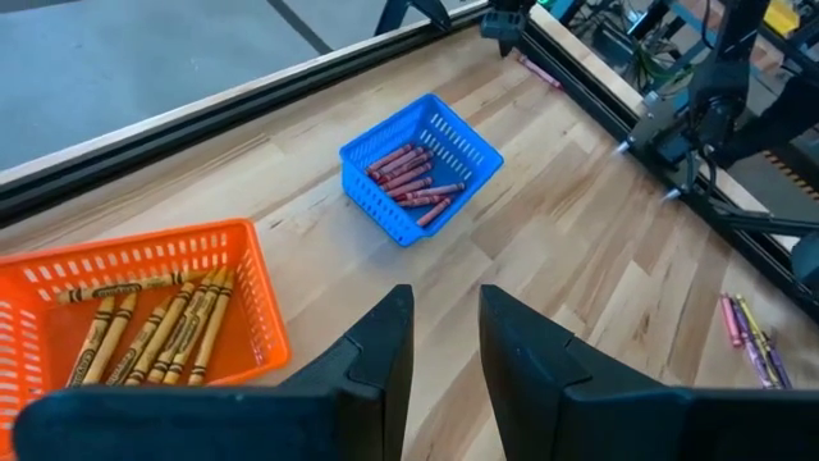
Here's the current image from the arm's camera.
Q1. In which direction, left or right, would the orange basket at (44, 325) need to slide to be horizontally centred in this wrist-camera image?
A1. right

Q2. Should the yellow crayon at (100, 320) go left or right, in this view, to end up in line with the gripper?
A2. right

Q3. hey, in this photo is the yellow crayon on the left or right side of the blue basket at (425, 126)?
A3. left

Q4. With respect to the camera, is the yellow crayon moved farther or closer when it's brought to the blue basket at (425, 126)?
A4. farther

